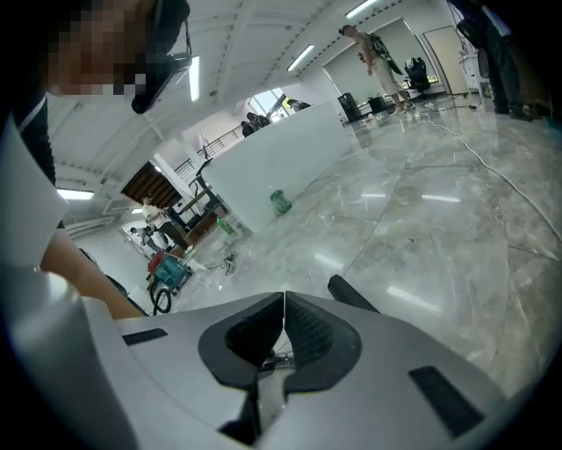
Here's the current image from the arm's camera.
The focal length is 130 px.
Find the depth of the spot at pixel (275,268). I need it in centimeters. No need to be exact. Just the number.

54

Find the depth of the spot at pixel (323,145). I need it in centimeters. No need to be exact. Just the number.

106

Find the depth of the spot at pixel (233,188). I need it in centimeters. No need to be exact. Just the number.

79

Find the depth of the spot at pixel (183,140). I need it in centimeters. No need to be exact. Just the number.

255

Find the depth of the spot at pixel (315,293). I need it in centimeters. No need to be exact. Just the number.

35

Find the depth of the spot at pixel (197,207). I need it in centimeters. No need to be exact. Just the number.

354

